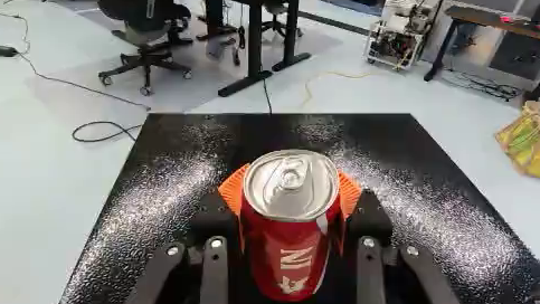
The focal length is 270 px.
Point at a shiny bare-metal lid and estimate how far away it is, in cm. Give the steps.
Location: (289, 184)
Edge pixels: (244, 185), (339, 185)
Size in the image = 339 - 244 = 95 px
True size: about 5.7 cm
Distance from the camera = focal length * true size / size in the image = 270 * 5.7 / 95 = 16.2 cm
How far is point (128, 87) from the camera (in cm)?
199.2
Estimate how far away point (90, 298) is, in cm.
21.8
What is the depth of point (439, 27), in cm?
289.5
